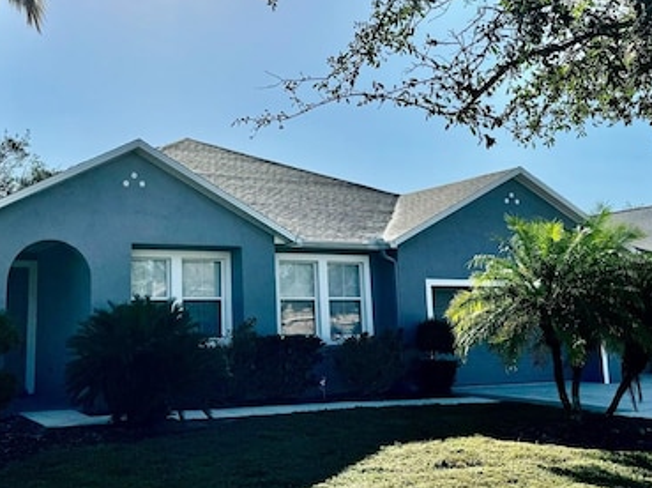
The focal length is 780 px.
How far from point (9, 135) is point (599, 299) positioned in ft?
84.4

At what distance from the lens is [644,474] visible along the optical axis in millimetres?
8737

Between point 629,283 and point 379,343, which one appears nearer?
point 629,283

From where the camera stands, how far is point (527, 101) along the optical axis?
7.83 m

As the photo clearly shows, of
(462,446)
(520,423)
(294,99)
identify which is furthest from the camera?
(520,423)

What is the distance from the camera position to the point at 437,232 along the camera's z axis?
58.7ft

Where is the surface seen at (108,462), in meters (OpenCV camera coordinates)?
(-2.53, 2.54, 9.03)

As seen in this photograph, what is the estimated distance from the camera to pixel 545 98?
26.5 ft

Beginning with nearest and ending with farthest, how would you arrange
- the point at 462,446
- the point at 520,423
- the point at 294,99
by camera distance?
1. the point at 294,99
2. the point at 462,446
3. the point at 520,423

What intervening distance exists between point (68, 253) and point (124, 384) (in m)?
4.63

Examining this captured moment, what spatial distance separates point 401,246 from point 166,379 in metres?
7.40

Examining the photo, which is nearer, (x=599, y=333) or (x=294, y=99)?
(x=294, y=99)

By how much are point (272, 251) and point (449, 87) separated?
29.0ft

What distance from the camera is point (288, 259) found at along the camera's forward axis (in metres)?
16.4

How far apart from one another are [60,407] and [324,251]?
624cm

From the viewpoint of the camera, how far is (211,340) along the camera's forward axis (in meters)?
14.6

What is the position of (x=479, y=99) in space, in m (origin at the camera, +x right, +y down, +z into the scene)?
(1.39, -1.33, 7.25)

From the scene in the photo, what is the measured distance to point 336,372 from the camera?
16.2 meters

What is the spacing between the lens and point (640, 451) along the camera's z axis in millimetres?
10204

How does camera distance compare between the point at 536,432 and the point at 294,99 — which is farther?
the point at 536,432

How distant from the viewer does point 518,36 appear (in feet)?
23.1

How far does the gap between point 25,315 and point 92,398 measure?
17.9 feet

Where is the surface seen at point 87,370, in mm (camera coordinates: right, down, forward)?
(-3417, 1813, 10997)
